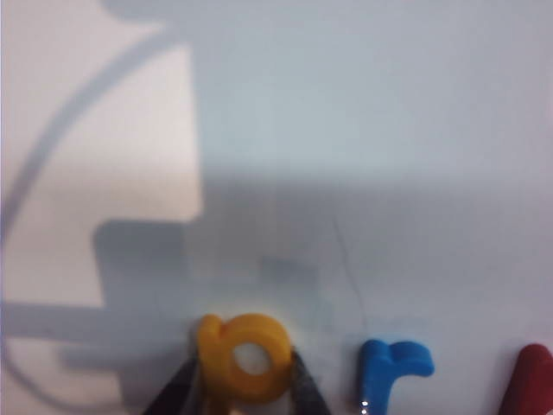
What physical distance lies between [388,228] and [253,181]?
0.031 metres

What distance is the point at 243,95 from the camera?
78 millimetres

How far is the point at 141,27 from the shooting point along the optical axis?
7.5 centimetres

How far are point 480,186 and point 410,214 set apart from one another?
1.5cm

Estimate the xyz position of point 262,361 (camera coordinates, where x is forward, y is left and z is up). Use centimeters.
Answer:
(10.0, 0.5, -3.9)

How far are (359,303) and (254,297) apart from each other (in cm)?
2.5

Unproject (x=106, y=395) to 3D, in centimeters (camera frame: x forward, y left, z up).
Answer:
(11.0, 4.9, -5.3)

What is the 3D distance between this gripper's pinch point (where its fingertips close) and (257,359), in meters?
0.005

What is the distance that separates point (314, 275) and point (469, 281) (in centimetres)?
3.5

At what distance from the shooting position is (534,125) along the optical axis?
7.7 centimetres

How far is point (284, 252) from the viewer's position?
9.0cm

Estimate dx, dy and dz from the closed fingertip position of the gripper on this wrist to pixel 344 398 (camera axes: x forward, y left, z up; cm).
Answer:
(0.9, -2.6, -1.4)

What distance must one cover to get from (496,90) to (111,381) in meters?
0.117

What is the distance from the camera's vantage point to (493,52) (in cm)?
7.3

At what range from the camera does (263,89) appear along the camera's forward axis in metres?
0.078

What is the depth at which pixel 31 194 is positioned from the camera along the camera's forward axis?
0.089 m

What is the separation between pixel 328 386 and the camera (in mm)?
104

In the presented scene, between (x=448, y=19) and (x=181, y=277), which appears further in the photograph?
(x=181, y=277)

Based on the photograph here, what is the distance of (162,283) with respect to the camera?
0.314 ft

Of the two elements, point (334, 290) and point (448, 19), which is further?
point (334, 290)

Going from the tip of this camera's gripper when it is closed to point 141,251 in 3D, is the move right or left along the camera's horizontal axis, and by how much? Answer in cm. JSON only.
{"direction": "left", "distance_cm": 2.4}

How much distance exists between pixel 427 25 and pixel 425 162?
0.026 m

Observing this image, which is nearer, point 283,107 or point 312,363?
point 283,107

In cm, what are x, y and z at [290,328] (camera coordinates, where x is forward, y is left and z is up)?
(9.8, -0.2, -3.1)
